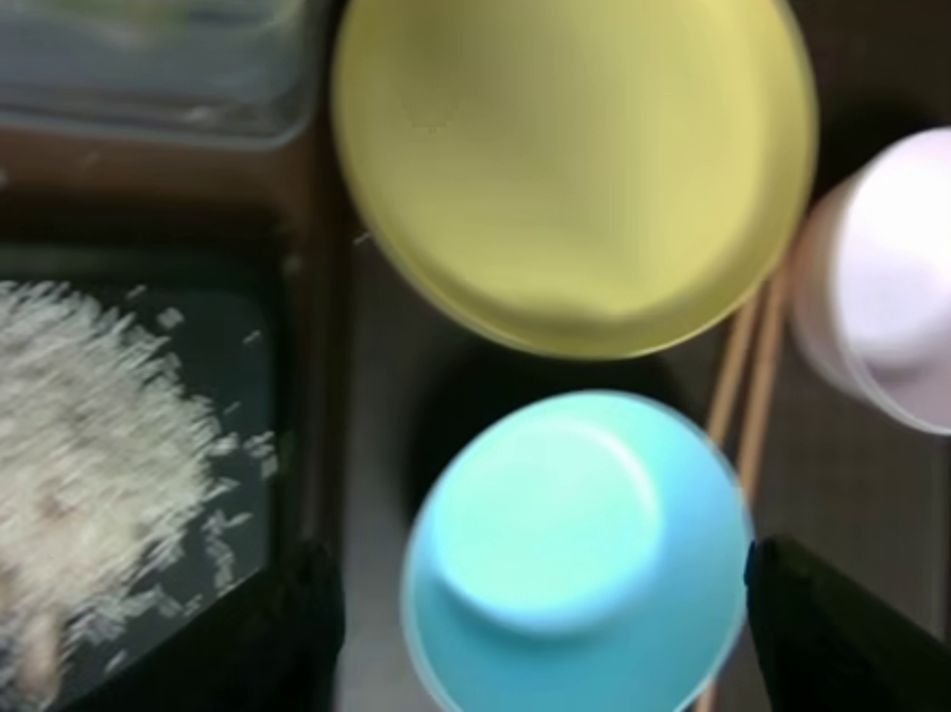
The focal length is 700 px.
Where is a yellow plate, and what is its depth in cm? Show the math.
Position in the image: (574, 121)
Opposite edges: (339, 146), (814, 146)
Span in pixels = 814 - 339 = 475 px
Real span: about 18.3 cm
Depth = focal length * real span / span in pixels = 700 * 18.3 / 475 = 27.0 cm
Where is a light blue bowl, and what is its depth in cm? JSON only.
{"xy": [574, 590], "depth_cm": 27.5}
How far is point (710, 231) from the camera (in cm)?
29.0
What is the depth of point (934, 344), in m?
0.315
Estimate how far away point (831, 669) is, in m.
0.062
